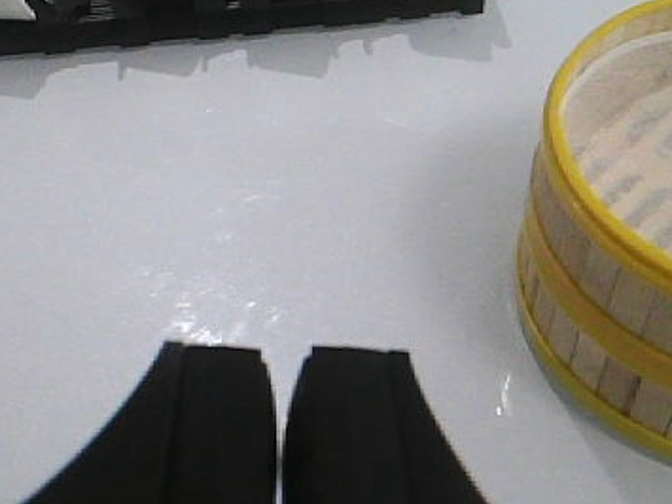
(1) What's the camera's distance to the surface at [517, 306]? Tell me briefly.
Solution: 52.8 centimeters.
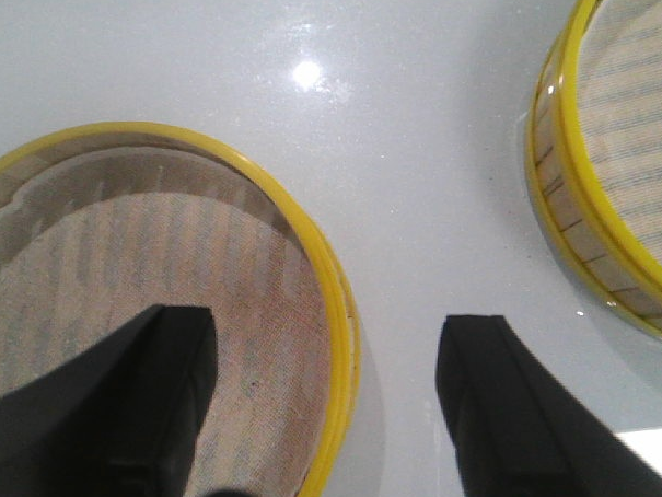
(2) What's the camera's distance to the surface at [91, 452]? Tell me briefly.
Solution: 7.7 centimeters.
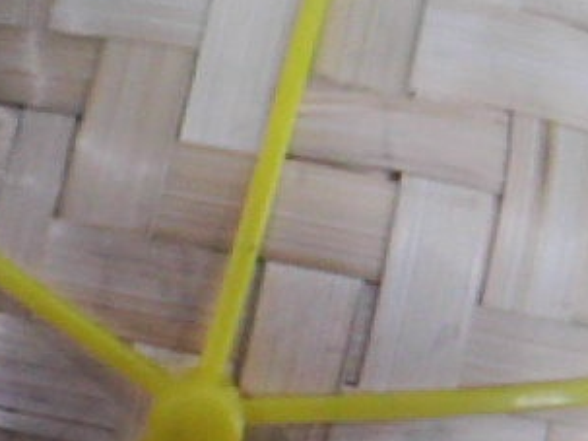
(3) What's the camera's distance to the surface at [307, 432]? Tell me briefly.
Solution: 14.7 centimeters.
